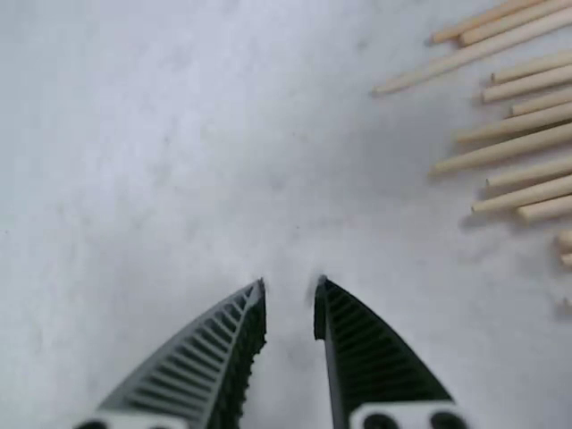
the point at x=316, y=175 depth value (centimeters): 15.8
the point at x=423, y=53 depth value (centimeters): 15.3
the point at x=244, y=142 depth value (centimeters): 17.1
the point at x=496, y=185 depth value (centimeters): 13.7
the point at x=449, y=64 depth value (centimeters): 14.9
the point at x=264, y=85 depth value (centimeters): 17.4
